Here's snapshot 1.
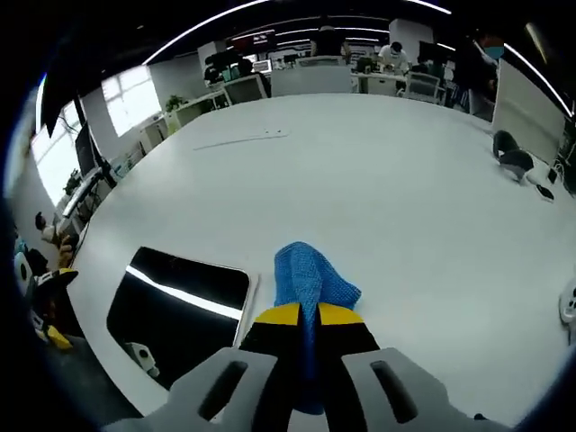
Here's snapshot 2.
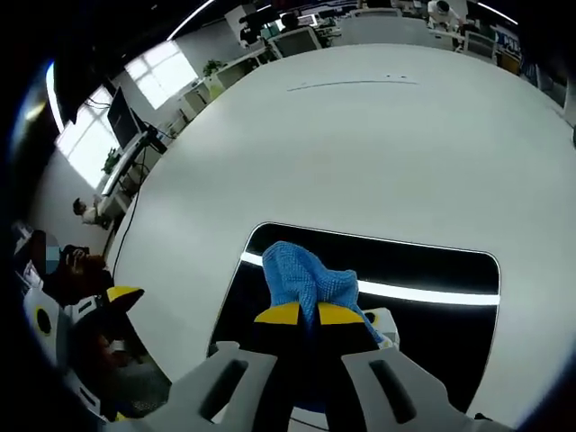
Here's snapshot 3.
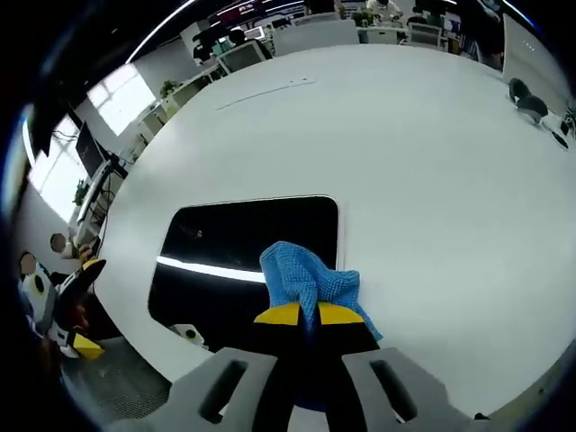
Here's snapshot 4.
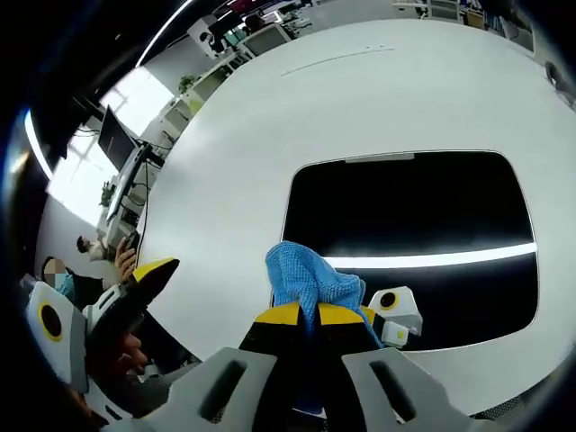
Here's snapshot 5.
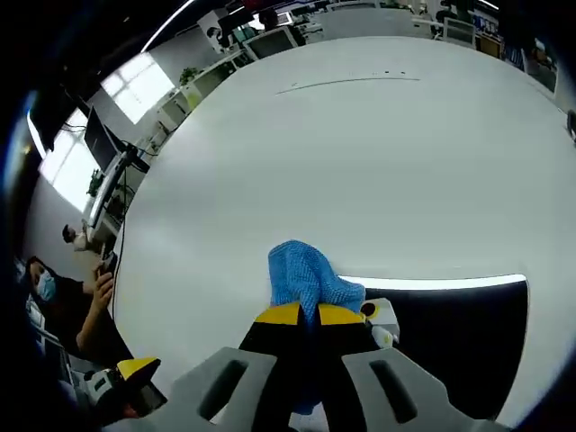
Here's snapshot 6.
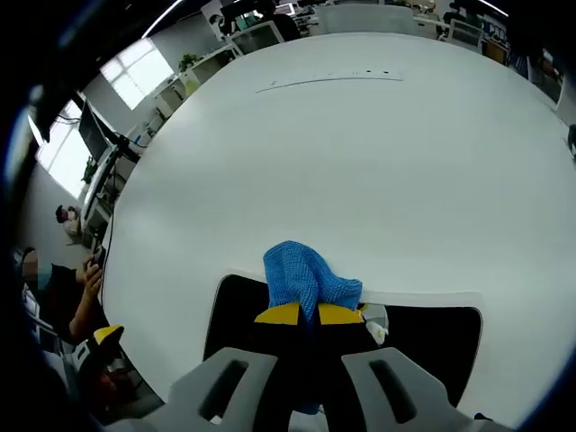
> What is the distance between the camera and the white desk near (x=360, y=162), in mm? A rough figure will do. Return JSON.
{"estimate_mm": 175}
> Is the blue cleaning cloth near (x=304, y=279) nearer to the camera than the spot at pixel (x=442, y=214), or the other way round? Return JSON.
{"estimate": "blue cleaning cloth near (x=304, y=279)"}
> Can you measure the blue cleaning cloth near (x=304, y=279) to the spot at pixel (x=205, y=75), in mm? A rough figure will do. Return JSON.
{"estimate_mm": 3879}
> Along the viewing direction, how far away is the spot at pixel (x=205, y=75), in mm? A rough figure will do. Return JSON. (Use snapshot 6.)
{"estimate_mm": 2381}
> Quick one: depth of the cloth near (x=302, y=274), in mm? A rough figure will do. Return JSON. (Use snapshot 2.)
{"estimate_mm": 110}
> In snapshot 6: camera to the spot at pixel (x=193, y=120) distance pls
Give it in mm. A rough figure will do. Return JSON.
{"estimate_mm": 385}
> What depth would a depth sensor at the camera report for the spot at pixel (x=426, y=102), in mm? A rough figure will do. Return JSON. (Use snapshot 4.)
{"estimate_mm": 167}
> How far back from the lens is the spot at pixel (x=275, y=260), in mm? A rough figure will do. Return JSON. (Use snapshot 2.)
{"estimate_mm": 123}
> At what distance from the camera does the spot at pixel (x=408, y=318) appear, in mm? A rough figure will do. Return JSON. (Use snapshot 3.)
{"estimate_mm": 106}
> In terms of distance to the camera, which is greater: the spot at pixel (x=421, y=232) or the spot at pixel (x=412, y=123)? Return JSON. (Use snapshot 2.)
{"estimate": "spot at pixel (x=412, y=123)"}
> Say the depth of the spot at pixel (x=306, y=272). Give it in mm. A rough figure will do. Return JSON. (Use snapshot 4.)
{"estimate_mm": 113}
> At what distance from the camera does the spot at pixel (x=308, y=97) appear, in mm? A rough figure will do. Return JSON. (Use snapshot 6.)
{"estimate_mm": 260}
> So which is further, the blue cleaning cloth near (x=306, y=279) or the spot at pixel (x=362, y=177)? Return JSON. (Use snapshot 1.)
{"estimate": "spot at pixel (x=362, y=177)"}
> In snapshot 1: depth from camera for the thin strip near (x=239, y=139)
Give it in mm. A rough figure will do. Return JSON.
{"estimate_mm": 462}
